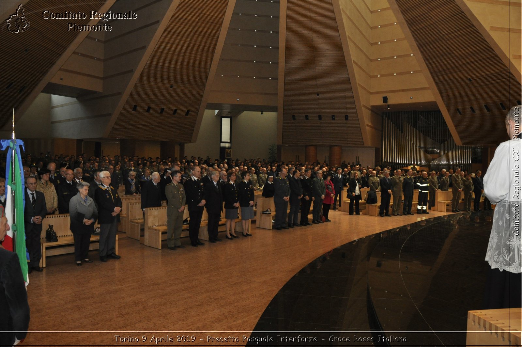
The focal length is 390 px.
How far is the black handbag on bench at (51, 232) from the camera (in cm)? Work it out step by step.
Edges: (49, 224), (52, 242)
True size: about 27.4 cm
Size in pixels = sqrt((52 - 49)^2 + (242 - 224)^2) = 18 px
Distance = focal length * true size / size in pixels = 390 * 27.4 / 18 = 593.7 cm
